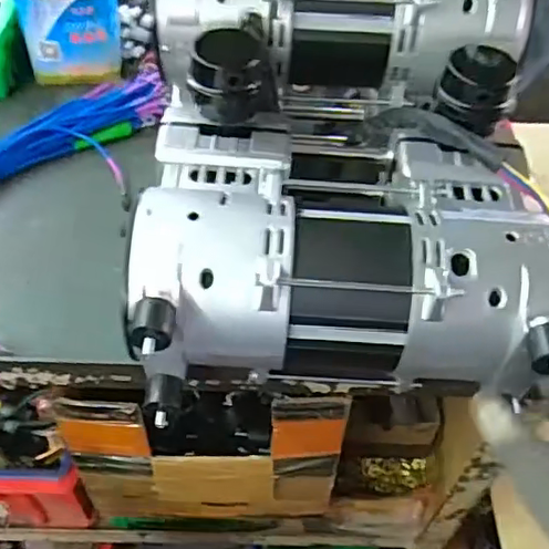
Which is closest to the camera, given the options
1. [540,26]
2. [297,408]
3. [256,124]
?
[256,124]

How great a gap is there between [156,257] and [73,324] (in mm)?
169

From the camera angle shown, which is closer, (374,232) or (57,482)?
(374,232)

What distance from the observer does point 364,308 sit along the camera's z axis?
0.423 m

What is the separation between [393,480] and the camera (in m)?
0.845

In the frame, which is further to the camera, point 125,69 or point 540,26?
point 540,26

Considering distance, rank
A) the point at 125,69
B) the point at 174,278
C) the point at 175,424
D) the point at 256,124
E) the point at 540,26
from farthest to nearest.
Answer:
the point at 540,26 → the point at 125,69 → the point at 175,424 → the point at 256,124 → the point at 174,278

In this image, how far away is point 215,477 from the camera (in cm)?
65.7

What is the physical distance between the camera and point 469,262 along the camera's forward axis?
42.6 centimetres

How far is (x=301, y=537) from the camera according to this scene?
0.853 metres

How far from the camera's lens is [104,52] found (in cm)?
71.5

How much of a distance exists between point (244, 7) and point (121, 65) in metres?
0.278

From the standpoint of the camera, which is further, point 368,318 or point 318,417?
point 318,417

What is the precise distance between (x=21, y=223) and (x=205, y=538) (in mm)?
451

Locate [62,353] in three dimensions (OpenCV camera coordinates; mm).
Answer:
(-169, 64, 516)

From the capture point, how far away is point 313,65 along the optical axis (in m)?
0.737

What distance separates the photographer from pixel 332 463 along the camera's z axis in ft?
2.110

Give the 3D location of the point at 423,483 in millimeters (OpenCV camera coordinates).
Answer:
(190, 267, 817)

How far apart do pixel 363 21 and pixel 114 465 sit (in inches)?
19.00

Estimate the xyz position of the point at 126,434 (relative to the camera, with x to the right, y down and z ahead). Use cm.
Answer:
(-13.7, 14.8, 59.2)

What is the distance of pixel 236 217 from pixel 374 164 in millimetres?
212

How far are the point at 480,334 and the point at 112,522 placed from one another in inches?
23.02

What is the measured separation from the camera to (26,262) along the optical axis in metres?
0.586
